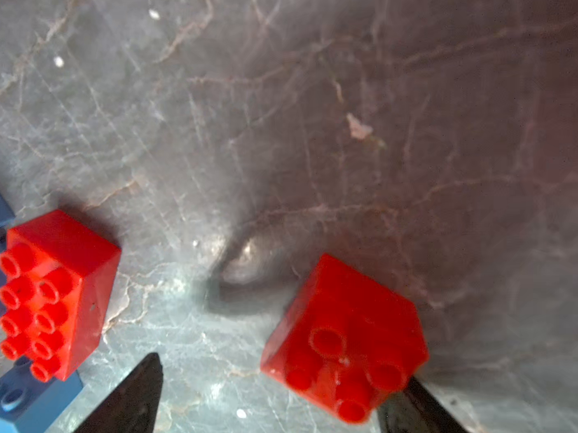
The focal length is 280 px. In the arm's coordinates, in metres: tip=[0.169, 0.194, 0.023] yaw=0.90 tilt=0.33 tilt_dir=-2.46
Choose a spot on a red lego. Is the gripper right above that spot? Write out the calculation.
Red lego: at (345, 350)
Where the gripper would land: (272, 339)
Error right in the image ≈ 0.025 m
Error up in the image ≈ 0.026 m (measured parallel to the ground, though from here the point appears below the landing spot)
Image right, in the arm's axes = (cos(yaw), sin(yaw)) = (cos(0.90), sin(0.90)) = (0.622, 0.783)
Image up, in the arm's axes = (-sin(yaw), cos(yaw)) = (-0.783, 0.622)
Move = error right * image right + error up * image up = 0.025 * (0.622, 0.783) + 0.026 * (-0.783, 0.622) = (-0.005, 0.036) m
Target = tip + move = (0.169, 0.194) + (-0.005, 0.036) = (0.164, 0.230) m
Length of the move = sqrt((-0.005)^2 + 0.036^2) = 0.036 m
Lined up (within 0.02 m)? 0.036 >= 0.02, so no
